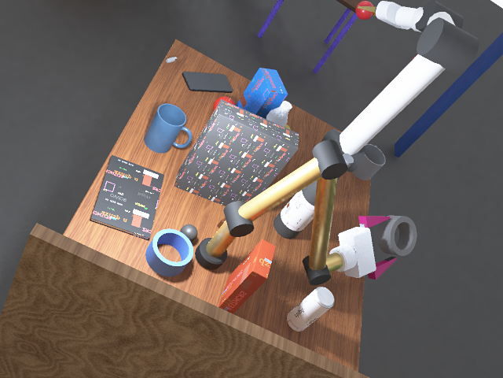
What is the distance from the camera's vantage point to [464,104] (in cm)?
401.7

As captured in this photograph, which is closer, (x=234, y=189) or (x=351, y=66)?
(x=234, y=189)

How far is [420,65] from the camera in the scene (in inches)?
50.41

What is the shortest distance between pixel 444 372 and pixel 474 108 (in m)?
2.258

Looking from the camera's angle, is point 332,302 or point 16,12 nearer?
point 332,302

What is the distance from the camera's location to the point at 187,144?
59.00 inches

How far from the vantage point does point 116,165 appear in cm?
139.9

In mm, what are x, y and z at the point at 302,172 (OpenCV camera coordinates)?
(104, -34, 1167)

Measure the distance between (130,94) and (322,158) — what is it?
61.79 inches

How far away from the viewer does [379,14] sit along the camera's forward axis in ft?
5.545

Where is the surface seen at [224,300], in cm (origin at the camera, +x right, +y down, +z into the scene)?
(-6.0, 24.8, 128.2)

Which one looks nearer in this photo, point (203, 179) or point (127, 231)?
point (127, 231)

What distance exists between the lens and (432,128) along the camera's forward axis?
11.786ft

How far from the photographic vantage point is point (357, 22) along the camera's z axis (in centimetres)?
400.9

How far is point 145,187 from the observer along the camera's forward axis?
4.589 ft

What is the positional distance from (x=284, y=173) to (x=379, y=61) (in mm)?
2386

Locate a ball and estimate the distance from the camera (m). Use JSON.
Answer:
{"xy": [364, 12], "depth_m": 1.793}

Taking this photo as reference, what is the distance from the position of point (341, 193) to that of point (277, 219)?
1.037 feet
